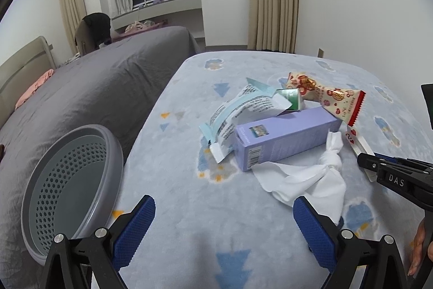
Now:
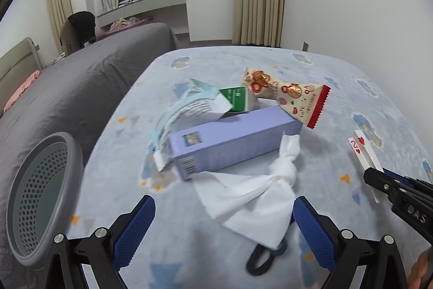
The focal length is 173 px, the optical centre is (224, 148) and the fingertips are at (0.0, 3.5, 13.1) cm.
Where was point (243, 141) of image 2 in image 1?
[300, 135]
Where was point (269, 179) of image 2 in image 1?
[323, 167]
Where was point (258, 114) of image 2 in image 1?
[309, 112]
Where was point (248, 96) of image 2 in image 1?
[299, 97]
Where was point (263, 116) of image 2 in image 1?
[314, 115]
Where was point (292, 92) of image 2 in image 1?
[336, 95]
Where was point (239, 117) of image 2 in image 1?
[294, 115]
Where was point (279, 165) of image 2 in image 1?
[329, 156]
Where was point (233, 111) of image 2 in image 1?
[289, 109]
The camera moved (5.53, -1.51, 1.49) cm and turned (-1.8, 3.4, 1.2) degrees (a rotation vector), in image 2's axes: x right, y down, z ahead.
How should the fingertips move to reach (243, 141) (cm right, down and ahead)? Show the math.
In image 1: (300, 135)
Lens distortion: too large to triangulate
Depth ≈ 17.0 cm
Right of the camera = (x - centre x) × depth / focal length = (243 - 224) × 17.0 / 173 = 1.9 cm
Down from the camera = (y - centre y) × depth / focal length = (141 - 148) × 17.0 / 173 = -0.7 cm
Offset = (right, down, depth) - fingertips = (1.9, -0.7, 17.0) - (0.0, 3.5, 13.1) = (1.9, -4.2, 3.9) cm
Between the fingers? no
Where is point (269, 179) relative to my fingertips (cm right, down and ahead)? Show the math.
In image 1: (323, 167)
Lens distortion: too large to triangulate
Depth ≈ 15.3 cm
Right of the camera = (x - centre x) × depth / focal length = (269 - 224) × 15.3 / 173 = 4.0 cm
Down from the camera = (y - centre y) × depth / focal length = (179 - 148) × 15.3 / 173 = 2.7 cm
Offset = (right, down, depth) - fingertips = (4.0, 2.7, 15.3) - (0.0, 3.5, 13.1) = (4.0, -0.8, 2.2) cm
Between the fingers? no
